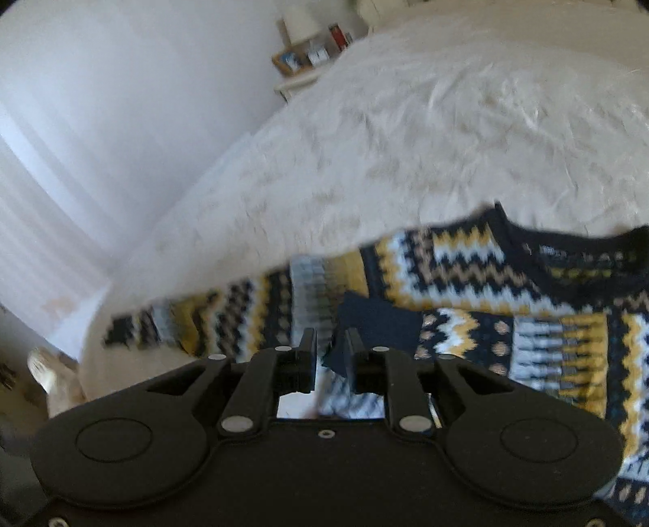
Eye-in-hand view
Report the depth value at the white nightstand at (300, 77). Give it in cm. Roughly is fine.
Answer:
130
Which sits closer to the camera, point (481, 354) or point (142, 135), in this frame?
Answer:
point (481, 354)
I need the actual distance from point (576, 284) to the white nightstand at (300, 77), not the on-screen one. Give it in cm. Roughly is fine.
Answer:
154
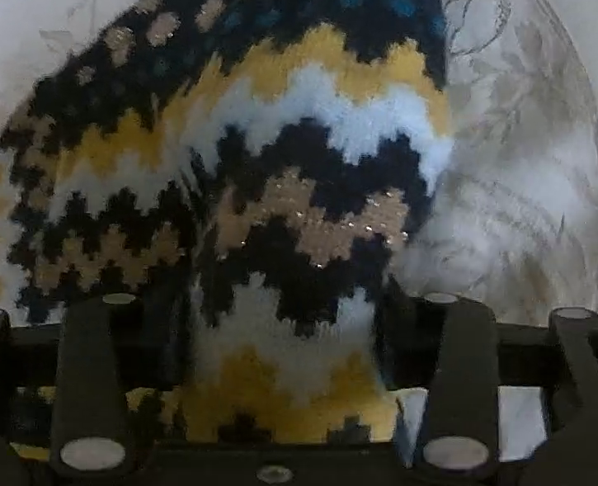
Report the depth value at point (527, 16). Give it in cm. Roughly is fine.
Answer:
14
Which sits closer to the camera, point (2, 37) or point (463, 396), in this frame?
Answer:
point (463, 396)
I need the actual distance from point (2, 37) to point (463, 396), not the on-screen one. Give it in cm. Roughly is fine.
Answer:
32
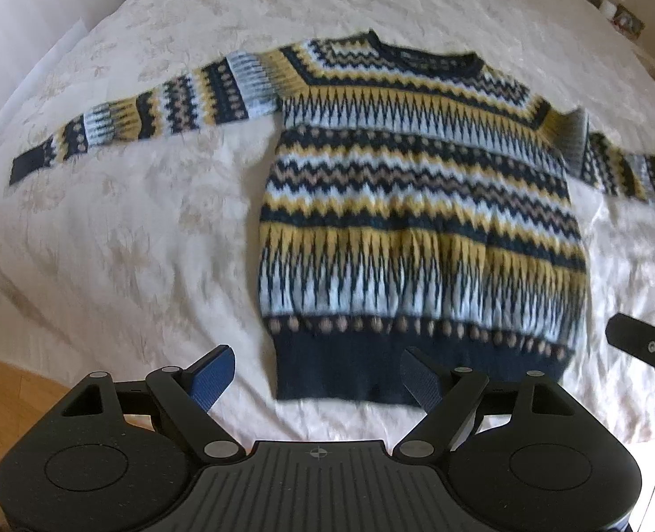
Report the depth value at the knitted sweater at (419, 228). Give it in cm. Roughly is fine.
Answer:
31
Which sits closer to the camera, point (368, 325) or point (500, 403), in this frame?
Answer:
point (500, 403)
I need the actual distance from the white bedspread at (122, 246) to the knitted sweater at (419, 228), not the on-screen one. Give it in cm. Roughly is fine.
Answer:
31
